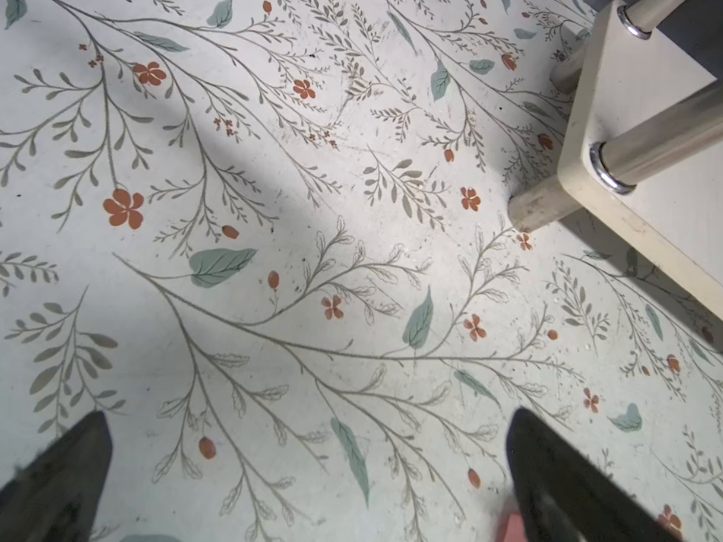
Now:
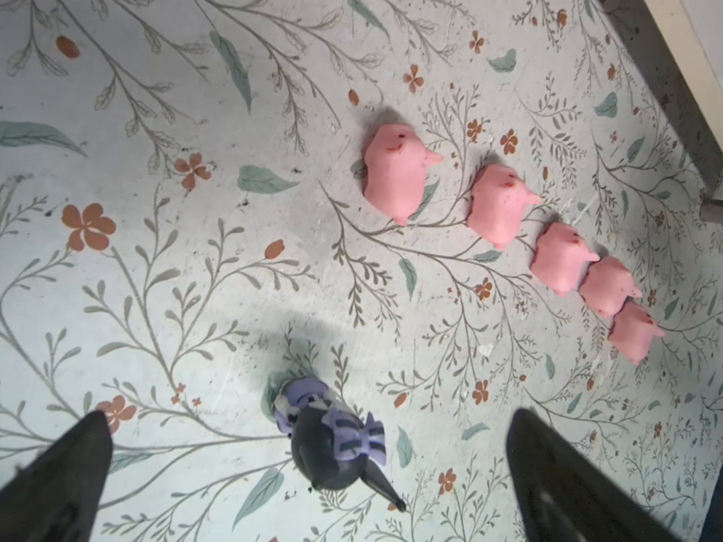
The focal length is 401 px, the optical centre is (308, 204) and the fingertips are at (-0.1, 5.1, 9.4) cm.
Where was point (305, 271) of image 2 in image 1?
out of view
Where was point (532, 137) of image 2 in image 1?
[697, 514]
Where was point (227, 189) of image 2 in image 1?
out of view
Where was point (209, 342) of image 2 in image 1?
out of view
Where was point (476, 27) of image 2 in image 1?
[585, 384]
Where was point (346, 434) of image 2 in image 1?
out of view
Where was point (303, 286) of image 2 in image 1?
out of view
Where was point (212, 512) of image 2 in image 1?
out of view
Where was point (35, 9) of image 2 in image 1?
[188, 414]
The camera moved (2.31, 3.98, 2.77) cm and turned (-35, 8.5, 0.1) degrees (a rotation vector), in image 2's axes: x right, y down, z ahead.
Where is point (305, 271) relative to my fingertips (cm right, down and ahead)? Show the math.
Same point in image 1: out of view, so can't triangulate
Estimated depth ~ 21.0 cm
Right of the camera ~ -0.1 cm
Down from the camera ~ 3.3 cm
From the fingertips = (right, down, depth) - fingertips = (-0.1, 3.3, 21.0) - (-0.1, 5.1, 9.4) = (0.0, -1.8, 11.6) cm
Would closing now pinch that exact spot? no
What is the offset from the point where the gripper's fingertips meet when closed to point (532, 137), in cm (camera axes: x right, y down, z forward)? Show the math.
Same point in image 1: (697, 514)
Lens distortion: small, but non-square pixels can throw off triangulation
Estimated depth ~ 28.4 cm
Right of the camera ~ 15.9 cm
Down from the camera ~ -4.5 cm
From the fingertips = (right, down, depth) - fingertips = (15.9, -4.5, 28.4) - (-0.1, 5.1, 9.4) = (16.0, -9.6, 19.0) cm
Would closing now pinch that exact spot? no
